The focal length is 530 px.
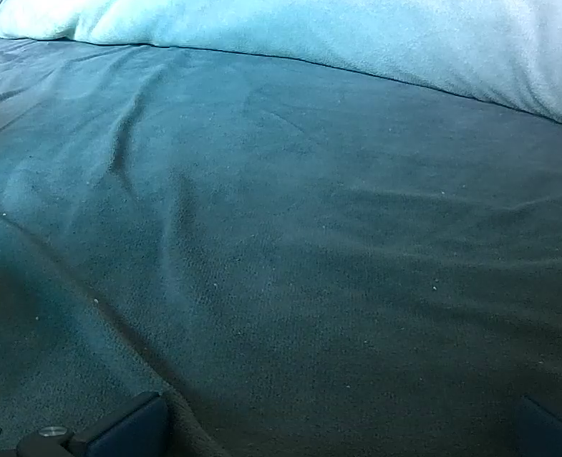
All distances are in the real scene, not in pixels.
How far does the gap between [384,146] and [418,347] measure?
159 mm

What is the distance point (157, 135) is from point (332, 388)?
23.2 centimetres

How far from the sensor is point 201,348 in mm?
177

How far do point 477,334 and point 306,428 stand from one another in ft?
0.23

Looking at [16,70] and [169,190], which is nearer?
[169,190]

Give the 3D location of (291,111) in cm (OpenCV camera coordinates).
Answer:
(0.6, -8.0, 35.9)

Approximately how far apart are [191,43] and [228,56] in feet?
0.19

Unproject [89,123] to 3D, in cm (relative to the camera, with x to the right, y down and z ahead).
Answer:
(-14.3, -7.8, 37.3)

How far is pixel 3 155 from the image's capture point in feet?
1.12

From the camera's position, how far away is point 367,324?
0.18 m

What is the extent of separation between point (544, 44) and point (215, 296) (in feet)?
0.94

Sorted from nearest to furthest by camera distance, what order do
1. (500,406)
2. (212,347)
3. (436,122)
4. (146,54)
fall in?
(500,406) → (212,347) → (436,122) → (146,54)

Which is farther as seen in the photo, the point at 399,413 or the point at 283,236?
the point at 283,236

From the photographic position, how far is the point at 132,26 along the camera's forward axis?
0.56m

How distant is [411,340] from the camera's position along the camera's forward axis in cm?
17.3

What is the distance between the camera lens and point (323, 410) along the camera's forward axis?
0.15 metres

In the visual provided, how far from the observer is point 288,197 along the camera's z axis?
259 mm

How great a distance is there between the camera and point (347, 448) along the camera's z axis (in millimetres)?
140

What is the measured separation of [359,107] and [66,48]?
0.48 metres

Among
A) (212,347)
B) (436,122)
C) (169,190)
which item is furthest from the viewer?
(436,122)

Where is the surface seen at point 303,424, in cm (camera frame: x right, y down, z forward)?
(0.6, 5.7, 14.9)

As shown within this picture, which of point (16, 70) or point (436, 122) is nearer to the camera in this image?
point (436, 122)

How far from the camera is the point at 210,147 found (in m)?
0.32
